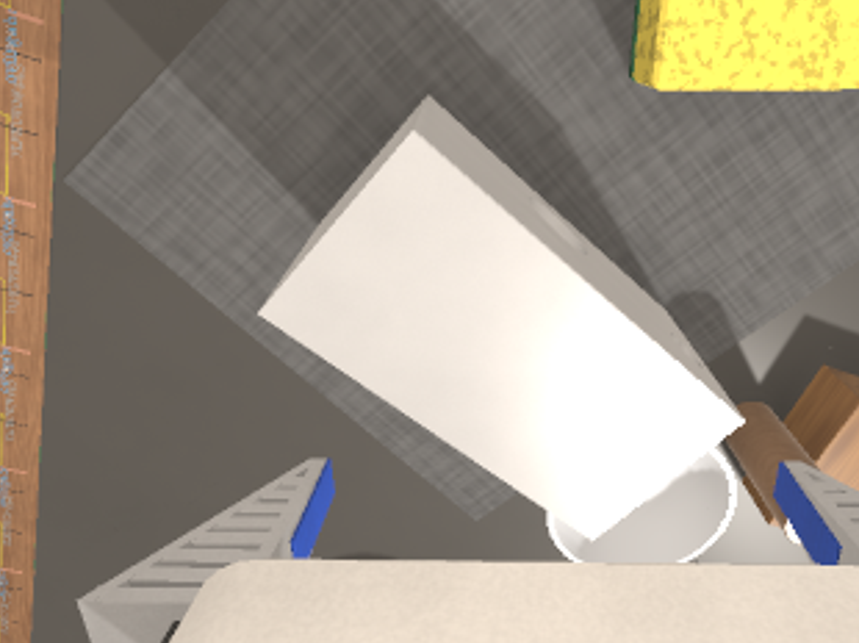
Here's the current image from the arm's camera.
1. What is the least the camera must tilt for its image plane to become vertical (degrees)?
62
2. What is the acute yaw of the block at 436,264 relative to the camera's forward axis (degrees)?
55
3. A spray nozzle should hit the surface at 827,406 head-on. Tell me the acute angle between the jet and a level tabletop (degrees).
0
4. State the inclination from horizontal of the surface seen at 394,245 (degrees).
0
